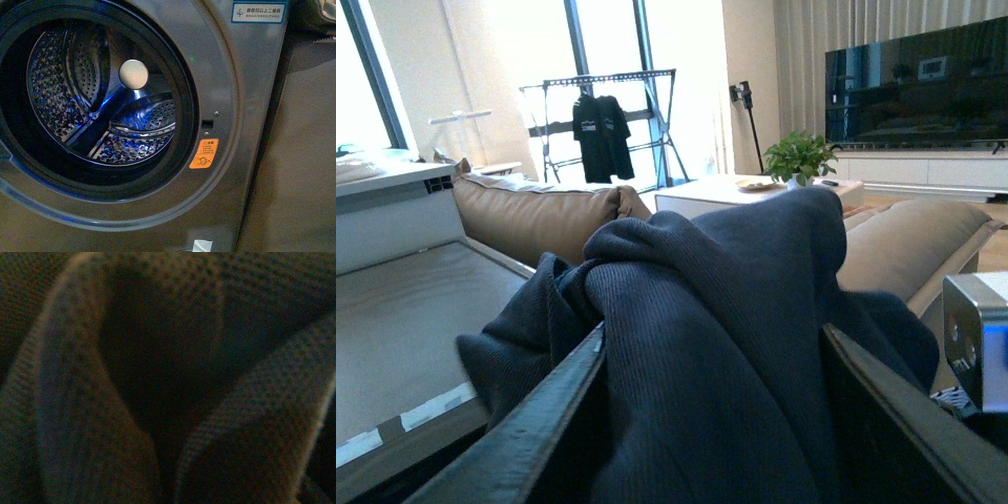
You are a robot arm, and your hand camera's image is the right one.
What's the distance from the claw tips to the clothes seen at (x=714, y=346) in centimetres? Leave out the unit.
2.0
